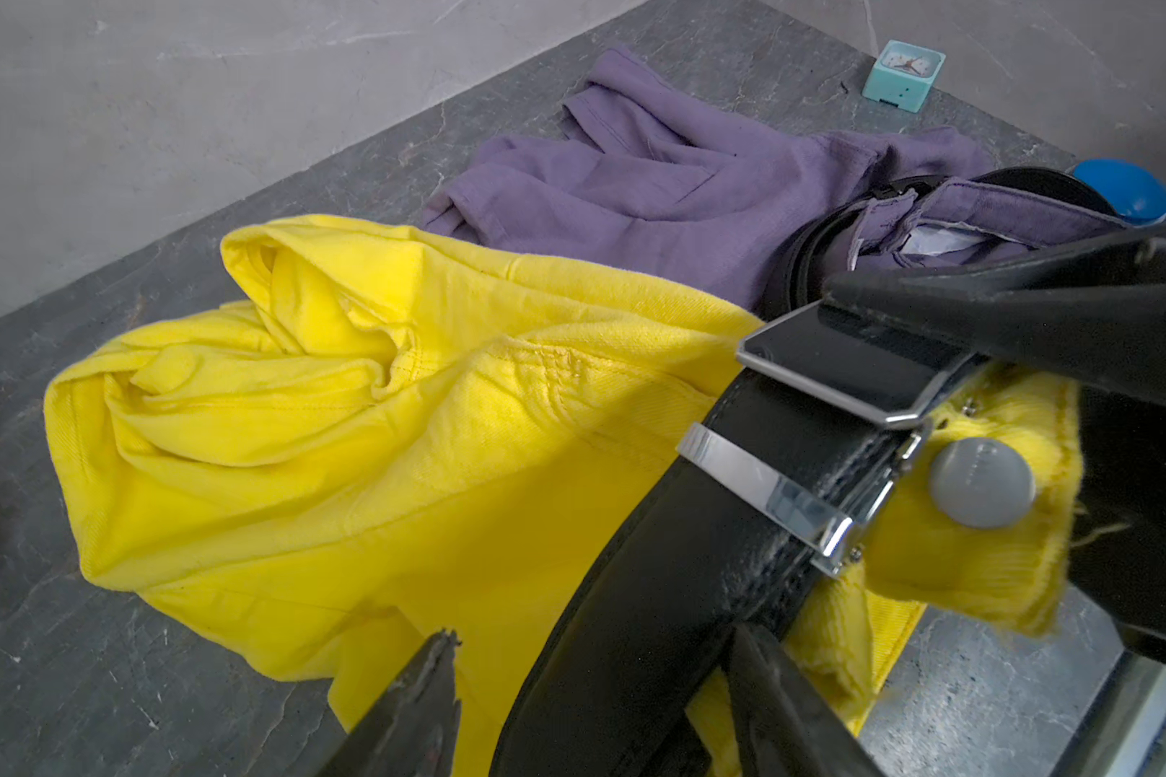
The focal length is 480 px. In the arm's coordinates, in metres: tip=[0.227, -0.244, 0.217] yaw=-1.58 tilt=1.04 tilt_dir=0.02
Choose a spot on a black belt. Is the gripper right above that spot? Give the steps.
Black belt: pixel (651, 576)
Where the gripper would land: (594, 664)
Offset right in the picture ≈ 0.012 m
Offset up in the picture ≈ 0.014 m
Picture right, in the arm's axes = (cos(yaw), sin(yaw)) = (cos(-1.58), sin(-1.58)) = (-0.009, -1.000)
Picture up, in the arm's axes = (-sin(yaw), cos(yaw)) = (1.000, -0.009)
Move = offset right · picture right + offset up · picture up = 0.012 · (-0.009, -1.000) + 0.014 · (1.000, -0.009) = (0.014, -0.012) m
Goal = tip + move = (0.227, -0.244) + (0.014, -0.012) = (0.241, -0.256) m
Distance to move = √(0.014² + (-0.012)²) = 0.018 m
Lined up (within 0.02 m)? 0.018 < 0.02, so yes
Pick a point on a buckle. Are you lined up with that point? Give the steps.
Buckle: pixel (845, 367)
Where the gripper would land: (594, 664)
Offset right in the picture ≈ 0.053 m
Offset up in the picture ≈ 0.048 m
Picture right, in the arm's axes = (cos(yaw), sin(yaw)) = (cos(-1.58), sin(-1.58)) = (-0.009, -1.000)
Picture up, in the arm's axes = (-sin(yaw), cos(yaw)) = (1.000, -0.009)
Move = offset right · picture right + offset up · picture up = 0.053 · (-0.009, -1.000) + 0.048 · (1.000, -0.009) = (0.048, -0.053) m
Goal = tip + move = (0.227, -0.244) + (0.048, -0.053) = (0.275, -0.297) m
Distance to move = √(0.048² + (-0.053)²) = 0.072 m
Lined up (within 0.02 m)? 0.072 ≥ 0.02, so no
